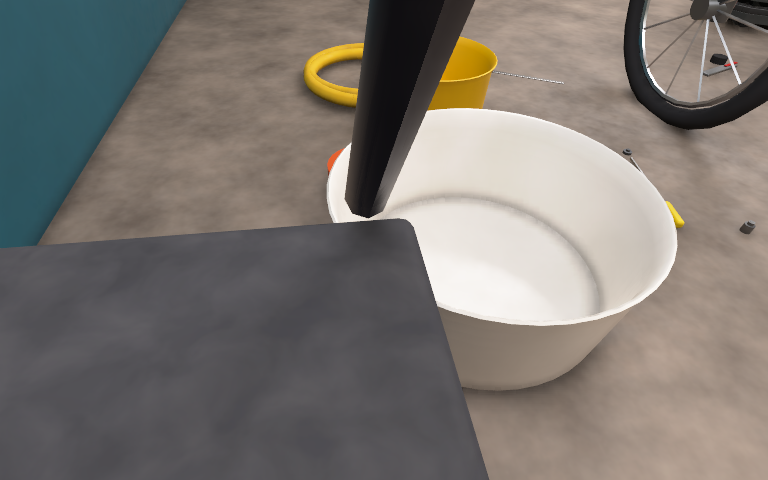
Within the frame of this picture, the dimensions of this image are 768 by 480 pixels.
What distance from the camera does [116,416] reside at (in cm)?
24.8

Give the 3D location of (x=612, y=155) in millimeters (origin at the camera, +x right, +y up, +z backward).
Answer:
(463, 171, -872)

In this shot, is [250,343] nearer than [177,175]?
Yes

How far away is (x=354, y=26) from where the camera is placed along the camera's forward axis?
2102mm

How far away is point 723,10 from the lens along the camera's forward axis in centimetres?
128.6

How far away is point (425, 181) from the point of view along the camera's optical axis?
1.076m

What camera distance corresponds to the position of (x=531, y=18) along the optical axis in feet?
7.486

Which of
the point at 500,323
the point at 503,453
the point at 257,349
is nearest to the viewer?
the point at 257,349

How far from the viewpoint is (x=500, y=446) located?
681 millimetres

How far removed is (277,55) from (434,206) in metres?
1.145

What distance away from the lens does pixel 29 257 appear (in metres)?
0.335

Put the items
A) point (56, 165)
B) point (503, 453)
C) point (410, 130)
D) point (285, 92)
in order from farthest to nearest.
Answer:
point (285, 92)
point (56, 165)
point (503, 453)
point (410, 130)

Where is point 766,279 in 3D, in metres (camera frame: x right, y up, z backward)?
(0.853, -0.088, -0.961)

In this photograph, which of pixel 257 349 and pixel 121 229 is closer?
pixel 257 349

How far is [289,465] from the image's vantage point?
0.762ft

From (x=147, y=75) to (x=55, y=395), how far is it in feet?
5.561

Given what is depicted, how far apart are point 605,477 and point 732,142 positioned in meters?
1.283

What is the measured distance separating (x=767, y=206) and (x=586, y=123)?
550 millimetres

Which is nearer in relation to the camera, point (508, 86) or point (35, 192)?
point (35, 192)

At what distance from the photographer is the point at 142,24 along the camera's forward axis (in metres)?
1.682

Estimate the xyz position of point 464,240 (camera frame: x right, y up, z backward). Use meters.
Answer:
(0.188, -0.001, -1.008)

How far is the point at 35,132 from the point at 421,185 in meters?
0.909

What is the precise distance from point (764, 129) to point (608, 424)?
54.22 inches
